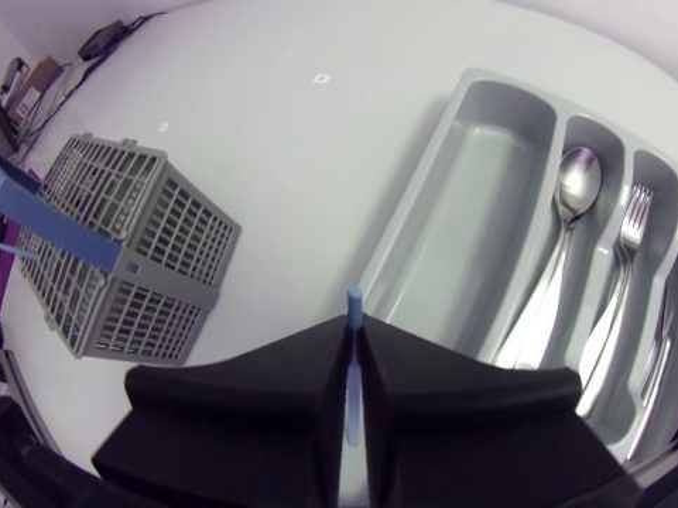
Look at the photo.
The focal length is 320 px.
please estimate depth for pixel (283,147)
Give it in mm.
308 millimetres
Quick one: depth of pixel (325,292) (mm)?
249 millimetres
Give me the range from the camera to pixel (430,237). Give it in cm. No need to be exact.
24 centimetres
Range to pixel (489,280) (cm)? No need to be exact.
22 centimetres
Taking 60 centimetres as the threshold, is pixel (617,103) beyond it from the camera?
no
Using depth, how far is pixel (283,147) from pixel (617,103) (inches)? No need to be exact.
15 inches
